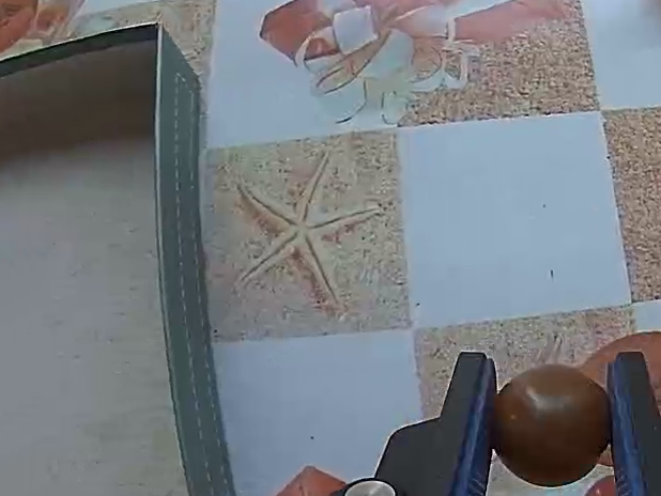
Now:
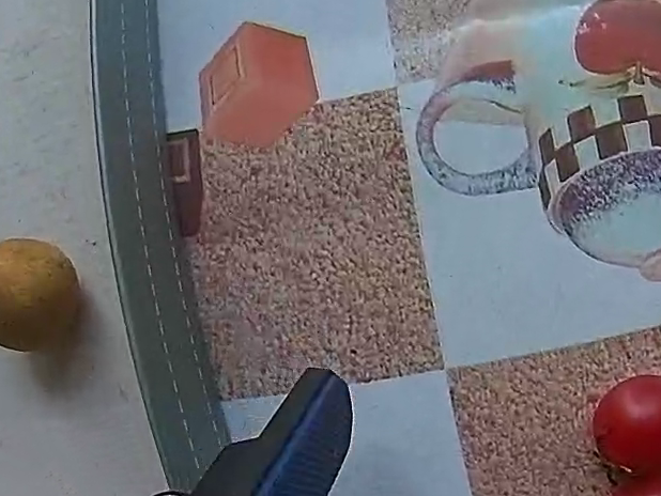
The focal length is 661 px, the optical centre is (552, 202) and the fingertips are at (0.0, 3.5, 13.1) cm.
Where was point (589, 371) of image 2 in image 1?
out of view
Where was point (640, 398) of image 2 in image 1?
out of view
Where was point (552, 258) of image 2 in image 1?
out of view
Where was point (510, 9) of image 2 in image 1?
[529, 486]
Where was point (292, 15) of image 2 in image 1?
[349, 464]
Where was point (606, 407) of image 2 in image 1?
out of view
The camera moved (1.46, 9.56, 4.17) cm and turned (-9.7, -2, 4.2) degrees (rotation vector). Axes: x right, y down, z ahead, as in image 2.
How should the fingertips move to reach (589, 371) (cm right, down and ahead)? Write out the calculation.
Same point in image 1: out of view, so can't triangulate
Depth by eye: about 14.0 cm
Right of the camera = (x - centre x) * depth / focal length = (589 - 552) * 14.0 / 661 = 0.8 cm
Down from the camera = (y - centre y) * depth / focal length = (371 - 202) * 14.0 / 661 = 3.6 cm
Offset = (right, down, depth) - fingertips = (0.8, 3.6, 14.0) - (0.0, 3.5, 13.1) = (0.8, 0.1, 0.9) cm
Between the fingers? maybe
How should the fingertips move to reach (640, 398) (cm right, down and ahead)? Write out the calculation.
Same point in image 1: out of view, so can't triangulate
Depth by eye: about 12.7 cm
Right of the camera = (x - centre x) * depth / focal length = (640 - 552) * 12.7 / 661 = 1.7 cm
Down from the camera = (y - centre y) * depth / focal length = (398 - 202) * 12.7 / 661 = 3.8 cm
Offset = (right, down, depth) - fingertips = (1.7, 3.8, 12.7) - (0.0, 3.5, 13.1) = (1.7, 0.3, -0.4) cm
Between the fingers? yes
